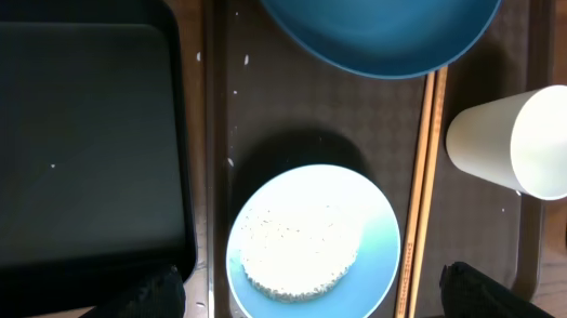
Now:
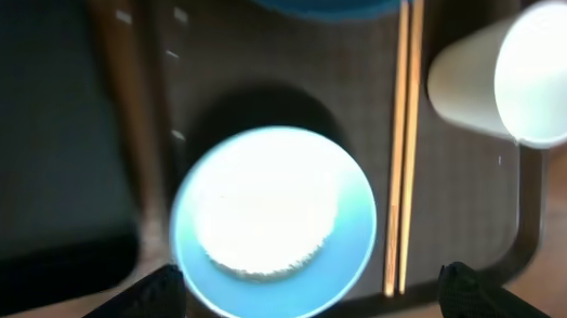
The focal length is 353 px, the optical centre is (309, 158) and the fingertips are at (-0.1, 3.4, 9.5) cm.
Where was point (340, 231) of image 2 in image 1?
[362, 261]
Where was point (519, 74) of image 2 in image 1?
[530, 139]
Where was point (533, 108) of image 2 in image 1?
[541, 169]
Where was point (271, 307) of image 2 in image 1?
out of view
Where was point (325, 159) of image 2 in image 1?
[357, 195]
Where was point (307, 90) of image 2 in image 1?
[344, 133]
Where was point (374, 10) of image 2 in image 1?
[417, 74]
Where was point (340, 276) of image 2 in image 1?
[362, 302]
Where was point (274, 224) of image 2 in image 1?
[305, 250]
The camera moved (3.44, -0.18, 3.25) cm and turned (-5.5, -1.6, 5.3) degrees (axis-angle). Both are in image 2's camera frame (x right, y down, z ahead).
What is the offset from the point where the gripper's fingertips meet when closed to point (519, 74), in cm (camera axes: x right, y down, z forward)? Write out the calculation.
Match in image 1: (530, 139)
Lens distortion: small
Corrected for the turn = (530, 139) rotated by (5.5, 1.6, -5.3) degrees = (543, 83)
Shift in x = 543 - 519 = 24 px
Pixels from centre = 543 - 309 = 234 px
Depth = (focal length · move right - pixels from centre · move ahead) / shift = (353 · 3.44 - 234 · 3.25) / 24 = (1214.32 - 760.5) / 24 = 453.82 / 24 = 18.9 cm
Right of the camera ≈ 11.4 cm
Down from the camera ≈ -4.6 cm
Offset = (right, down, depth) - fingertips = (11.4, -4.6, 18.9) - (-0.1, 3.4, 9.5) = (11.5, -8.0, 9.4) cm
Between the fingers? no
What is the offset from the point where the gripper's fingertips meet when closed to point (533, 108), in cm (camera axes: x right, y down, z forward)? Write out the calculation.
Match in image 1: (541, 169)
Lens distortion: small
Corrected for the turn = (541, 169) rotated by (5.5, 1.6, -5.3) degrees = (555, 113)
Shift in x = 555 - 533 = 22 px
Pixels from centre = 555 - 309 = 246 px
Depth = (focal length · move right - pixels from centre · move ahead) / shift = (353 · 3.44 - 246 · 3.25) / 22 = (1214.32 - 799.5) / 22 = 414.82 / 22 = 18.9 cm
Right of the camera ≈ 12.2 cm
Down from the camera ≈ -2.7 cm
Offset = (right, down, depth) - fingertips = (12.2, -2.7, 18.9) - (-0.1, 3.4, 9.5) = (12.3, -6.1, 9.4) cm
Between the fingers? no
